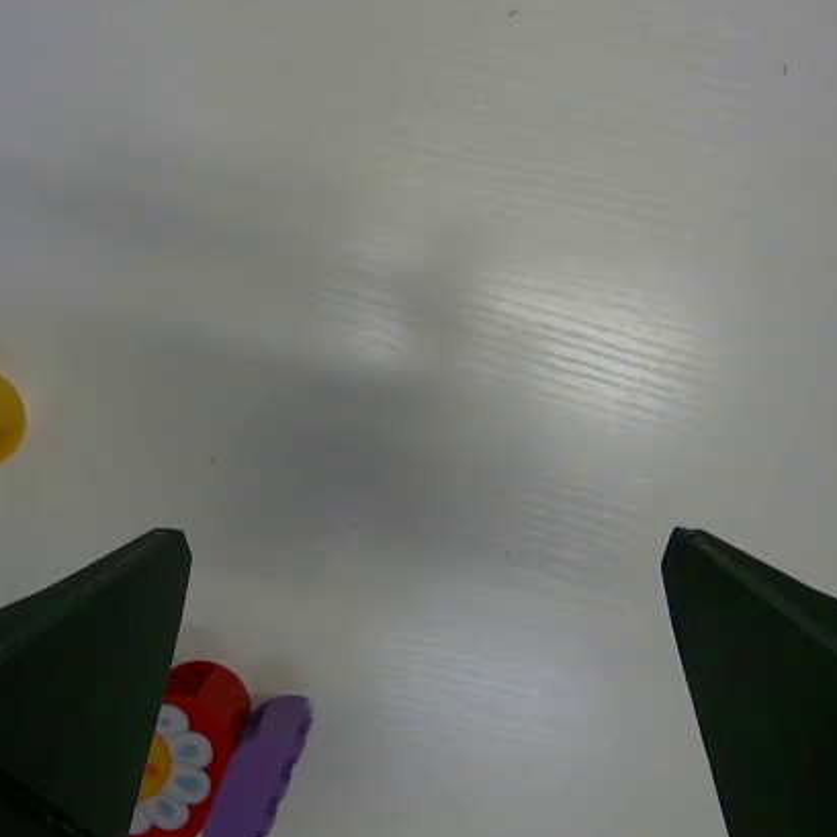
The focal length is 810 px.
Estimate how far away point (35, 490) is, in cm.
30.7
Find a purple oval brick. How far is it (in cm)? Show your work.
Location: (271, 745)
Edge pixels: (227, 773), (282, 795)
Apparent span = √((282 − 227)² + (795 − 773)²) = 59 px
Physical span ≈ 2.2 cm
Depth = focal length × physical span ÷ apparent span = 810 × 2.2 ÷ 59 = 30.2 cm
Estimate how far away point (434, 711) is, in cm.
32.1
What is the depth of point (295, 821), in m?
0.33
